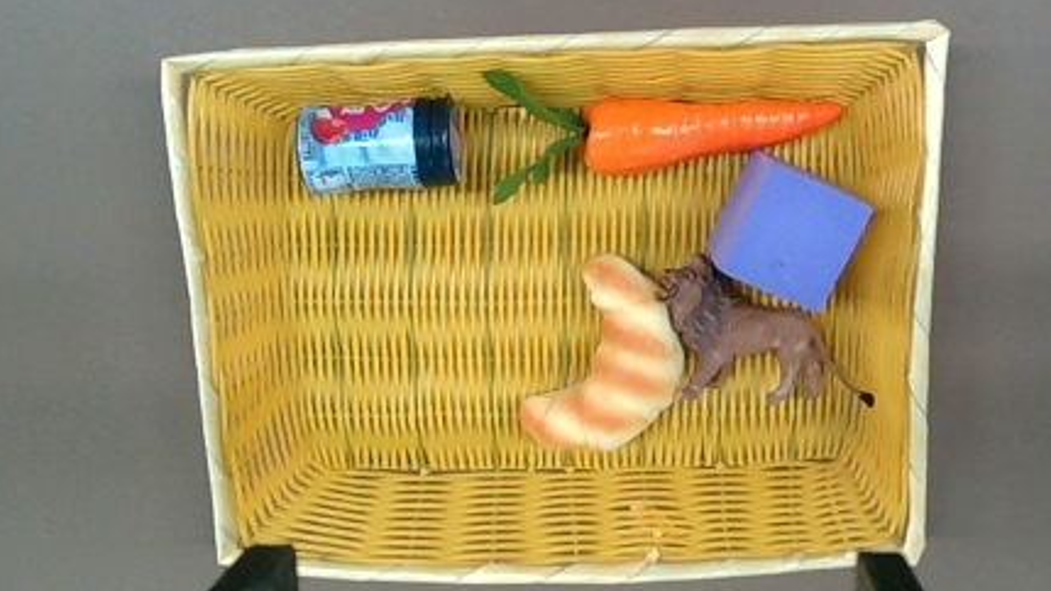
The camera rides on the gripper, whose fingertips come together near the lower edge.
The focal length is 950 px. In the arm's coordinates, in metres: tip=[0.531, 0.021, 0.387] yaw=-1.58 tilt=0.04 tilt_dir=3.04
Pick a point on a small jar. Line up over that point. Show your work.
Small jar: at (380, 145)
Where the gripper would land: (625, 227)
Offset right in the image ~ -0.124 m
Offset up in the image ~ 0.051 m
Image right, in the arm's axes = (cos(yaw), sin(yaw)) = (cos(-1.58), sin(-1.58)) = (-0.009, -1.000)
Image up, in the arm's axes = (-sin(yaw), cos(yaw)) = (1.000, -0.009)
Move = offset right * image right + offset up * image up = -0.124 * (-0.009, -1.000) + 0.051 * (1.000, -0.009) = (0.052, 0.124) m
Target = tip + move = (0.531, 0.021) + (0.052, 0.124) = (0.583, 0.145) m
Distance to move = sqrt(0.052**2 + 0.124**2) = 0.134 m
Lined up already (within 0.02 m)? 0.134 >= 0.02, so no
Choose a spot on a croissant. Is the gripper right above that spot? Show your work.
Croissant: at (639, 360)
Where the gripper would land: (625, 227)
Offset right in the image ~ 0.007 m
Offset up in the image ~ -0.070 m
Image right, in the arm's axes = (cos(yaw), sin(yaw)) = (cos(-1.58), sin(-1.58)) = (-0.009, -1.000)
Image up, in the arm's axes = (-sin(yaw), cos(yaw)) = (1.000, -0.009)
Move = offset right * image right + offset up * image up = 0.007 * (-0.009, -1.000) + (-0.070) * (1.000, -0.009) = (-0.070, -0.006) m
Target = tip + move = (0.531, 0.021) + (-0.070, -0.006) = (0.461, 0.015) m
Distance to move = sqrt((-0.070)**2 + (-0.006)**2) = 0.070 m
Lined up (within 0.02 m)? 0.070 >= 0.02, so no
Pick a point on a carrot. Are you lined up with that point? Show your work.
Carrot: at (629, 137)
Where the gripper would land: (625, 227)
Offset right in the image ~ 0.003 m
Offset up in the image ~ 0.053 m
Image right, in the arm's axes = (cos(yaw), sin(yaw)) = (cos(-1.58), sin(-1.58)) = (-0.009, -1.000)
Image up, in the arm's axes = (-sin(yaw), cos(yaw)) = (1.000, -0.009)
Move = offset right * image right + offset up * image up = 0.003 * (-0.009, -1.000) + 0.053 * (1.000, -0.009) = (0.053, -0.003) m
Target = tip + move = (0.531, 0.021) + (0.053, -0.003) = (0.584, 0.018) m
Distance to move = sqrt(0.053**2 + (-0.003)**2) = 0.053 m
Lined up (within 0.02 m)? 0.053 >= 0.02, so no
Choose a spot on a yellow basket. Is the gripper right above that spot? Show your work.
Yellow basket: at (375, 328)
Where the gripper would land: (625, 227)
Offset right in the image ~ -0.146 m
Offset up in the image ~ -0.058 m
Image right, in the arm's axes = (cos(yaw), sin(yaw)) = (cos(-1.58), sin(-1.58)) = (-0.009, -1.000)
Image up, in the arm's axes = (-sin(yaw), cos(yaw)) = (1.000, -0.009)
Move = offset right * image right + offset up * image up = -0.146 * (-0.009, -1.000) + (-0.058) * (1.000, -0.009) = (-0.057, 0.147) m
Target = tip + move = (0.531, 0.021) + (-0.057, 0.147) = (0.474, 0.168) m
Distance to move = sqrt((-0.057)**2 + 0.147**2) = 0.158 m
Lined up (within 0.02 m)? 0.158 >= 0.02, so no
